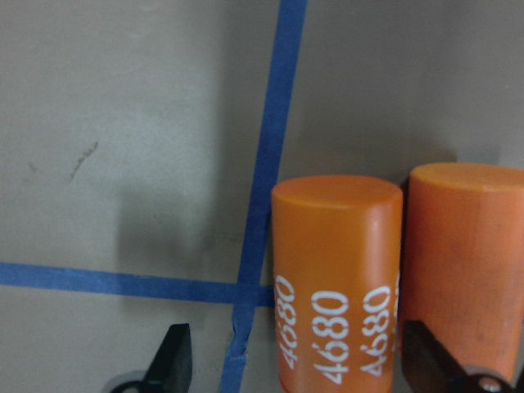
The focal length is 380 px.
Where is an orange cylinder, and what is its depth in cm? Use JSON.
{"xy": [337, 223], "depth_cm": 12.0}
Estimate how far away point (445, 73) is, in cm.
15.8
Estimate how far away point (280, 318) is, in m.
0.142
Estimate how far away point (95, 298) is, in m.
0.159
